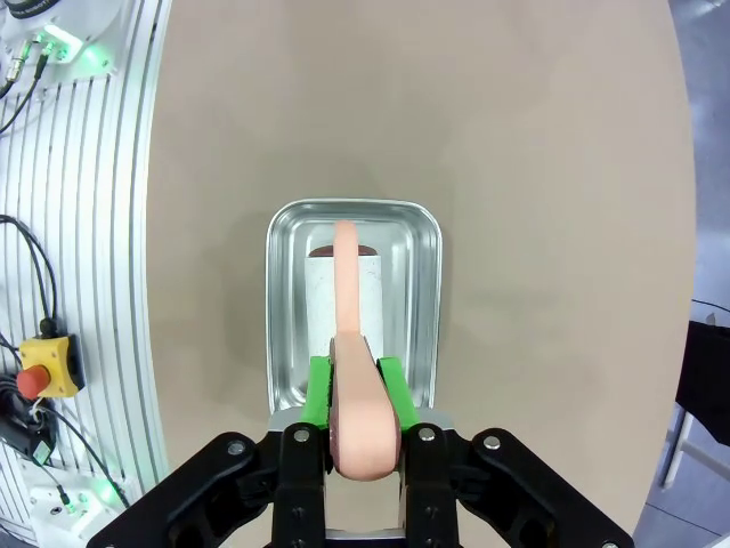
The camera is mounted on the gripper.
Camera distance of the spot at (x=194, y=180) (metres)? Leave out the unit. Answer: 0.328
Camera distance of the spot at (x=126, y=437) (metres)? Leave out the unit. Answer: 0.495
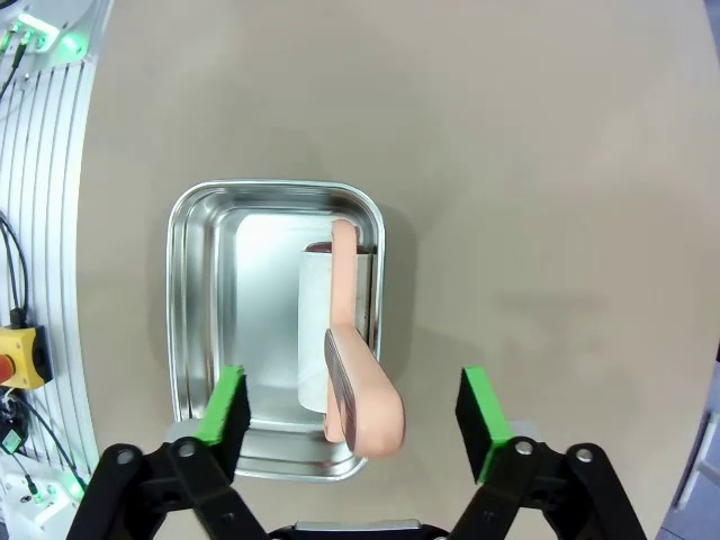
Camera distance of the spot at (x=648, y=280) (metres)? Leave out the unit. Answer: 0.278
Camera distance of the spot at (x=324, y=24) (metres)? Leave out the unit. Answer: 0.259
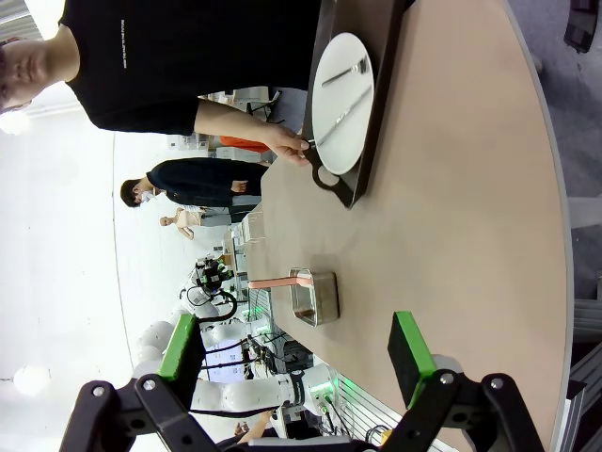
Camera distance of the spot at (x=45, y=145) (metres)? Leave out the unit. Answer: 3.605
Camera distance of the spot at (x=115, y=422) (metres)? Leave out the unit. Answer: 0.085
